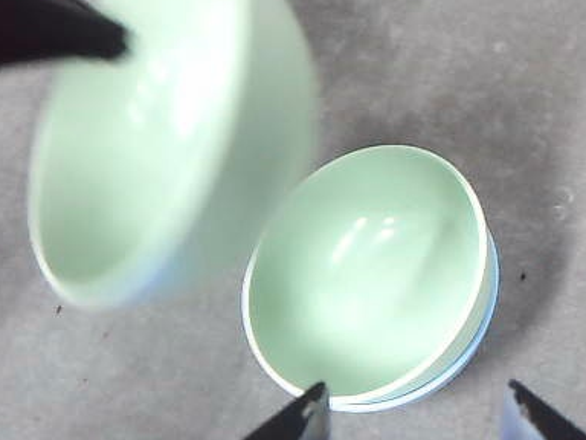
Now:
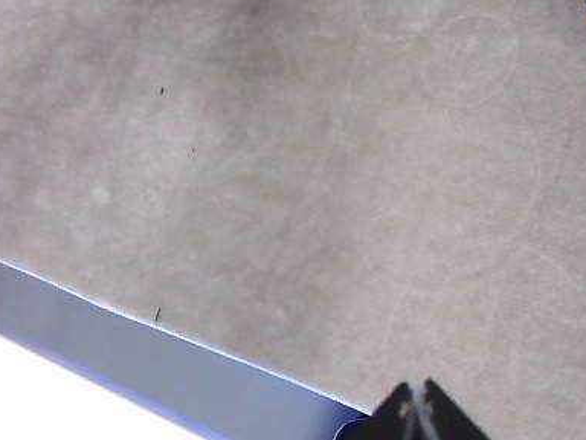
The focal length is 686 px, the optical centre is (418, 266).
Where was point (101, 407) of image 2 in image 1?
out of view
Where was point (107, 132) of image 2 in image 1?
out of view
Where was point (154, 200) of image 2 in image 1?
[30, 433]
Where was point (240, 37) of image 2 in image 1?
hidden
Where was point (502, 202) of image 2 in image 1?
out of view
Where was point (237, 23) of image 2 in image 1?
hidden
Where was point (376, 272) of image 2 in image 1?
out of view
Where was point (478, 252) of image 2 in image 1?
out of view
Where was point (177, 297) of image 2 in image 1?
out of view
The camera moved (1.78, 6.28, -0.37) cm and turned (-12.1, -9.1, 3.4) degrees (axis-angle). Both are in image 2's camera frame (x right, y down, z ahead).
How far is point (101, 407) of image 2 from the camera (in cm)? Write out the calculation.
Same point in image 1: out of view, so can't triangulate
Estimated depth ≈ 50.2 cm
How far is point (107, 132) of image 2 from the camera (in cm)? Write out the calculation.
Same point in image 1: out of view, so can't triangulate
Estimated depth ≈ 49.2 cm
